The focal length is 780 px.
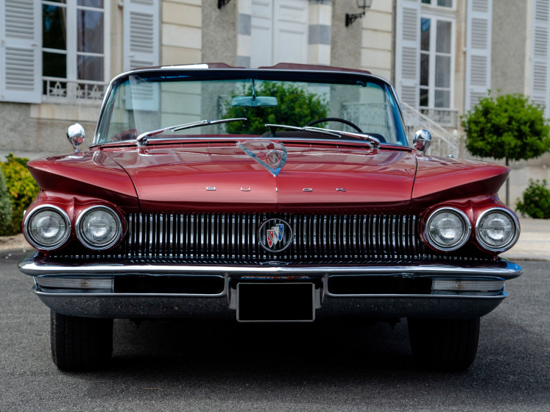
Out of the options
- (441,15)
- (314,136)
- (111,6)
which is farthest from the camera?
(441,15)

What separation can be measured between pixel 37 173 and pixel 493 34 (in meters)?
16.1

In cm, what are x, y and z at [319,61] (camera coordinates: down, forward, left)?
(-287, 1538, -89)

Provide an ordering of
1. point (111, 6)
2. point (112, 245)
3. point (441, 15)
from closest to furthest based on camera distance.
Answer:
1. point (112, 245)
2. point (111, 6)
3. point (441, 15)

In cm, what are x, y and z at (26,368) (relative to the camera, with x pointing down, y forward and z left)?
(76, 364, 117)

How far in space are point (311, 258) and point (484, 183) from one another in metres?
0.78

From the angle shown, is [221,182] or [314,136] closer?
[221,182]

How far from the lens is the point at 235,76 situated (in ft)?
14.9

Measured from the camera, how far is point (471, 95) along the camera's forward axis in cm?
1735

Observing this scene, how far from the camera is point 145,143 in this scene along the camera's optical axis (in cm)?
394

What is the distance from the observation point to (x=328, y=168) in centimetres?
329

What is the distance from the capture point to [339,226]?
312 cm

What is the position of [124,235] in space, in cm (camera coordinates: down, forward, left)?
(12, 305, 59)

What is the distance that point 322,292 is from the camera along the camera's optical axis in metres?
3.04

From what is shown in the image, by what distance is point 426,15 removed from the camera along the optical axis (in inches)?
672

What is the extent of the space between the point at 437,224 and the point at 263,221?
27.5 inches

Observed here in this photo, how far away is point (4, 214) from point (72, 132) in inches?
201

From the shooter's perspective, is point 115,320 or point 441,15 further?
point 441,15

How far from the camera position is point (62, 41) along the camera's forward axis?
12451 mm

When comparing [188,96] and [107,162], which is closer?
[107,162]

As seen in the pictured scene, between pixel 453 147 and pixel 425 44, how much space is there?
3.28 meters

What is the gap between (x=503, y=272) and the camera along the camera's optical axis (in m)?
3.08

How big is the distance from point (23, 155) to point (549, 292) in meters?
8.50
